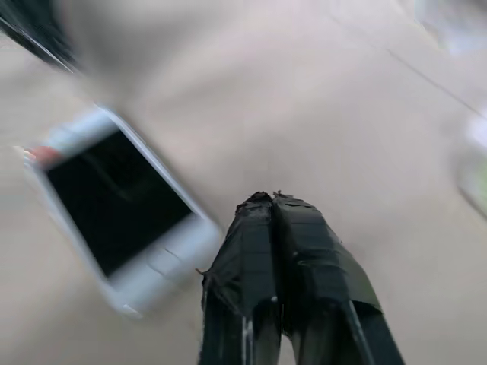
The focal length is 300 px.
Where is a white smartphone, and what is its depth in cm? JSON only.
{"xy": [138, 228], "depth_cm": 15.3}
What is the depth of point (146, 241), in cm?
15.0
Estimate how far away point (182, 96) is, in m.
0.203
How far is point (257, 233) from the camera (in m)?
0.069
